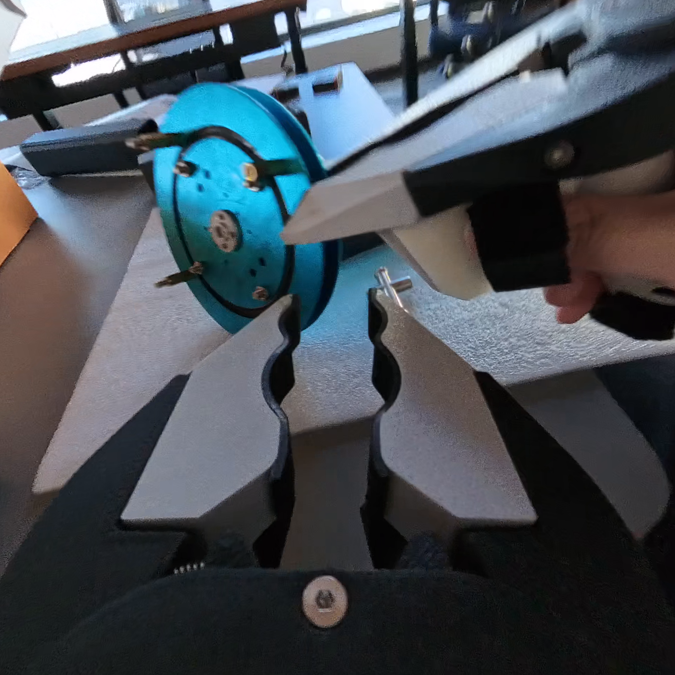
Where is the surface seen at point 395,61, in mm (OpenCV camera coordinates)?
(446, -2124, 2929)

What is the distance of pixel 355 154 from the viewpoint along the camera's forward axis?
146 millimetres

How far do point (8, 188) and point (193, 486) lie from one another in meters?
0.468

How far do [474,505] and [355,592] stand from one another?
0.084ft

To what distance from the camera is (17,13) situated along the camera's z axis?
1.611 feet

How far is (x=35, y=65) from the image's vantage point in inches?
44.22

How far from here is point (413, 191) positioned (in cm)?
10.5

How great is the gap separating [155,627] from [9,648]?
2.0cm

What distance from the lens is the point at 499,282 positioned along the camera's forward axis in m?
0.115

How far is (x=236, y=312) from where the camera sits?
198 mm

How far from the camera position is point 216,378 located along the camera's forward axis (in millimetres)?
94

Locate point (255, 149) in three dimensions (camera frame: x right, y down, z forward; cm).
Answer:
(-3.2, -7.4, 14.9)

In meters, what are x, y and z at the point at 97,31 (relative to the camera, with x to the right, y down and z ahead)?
(-0.843, -1.082, 1.342)

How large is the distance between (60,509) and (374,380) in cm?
7.6

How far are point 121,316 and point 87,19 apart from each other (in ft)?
12.239

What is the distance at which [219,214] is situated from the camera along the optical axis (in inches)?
6.76

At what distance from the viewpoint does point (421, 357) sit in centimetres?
10.0
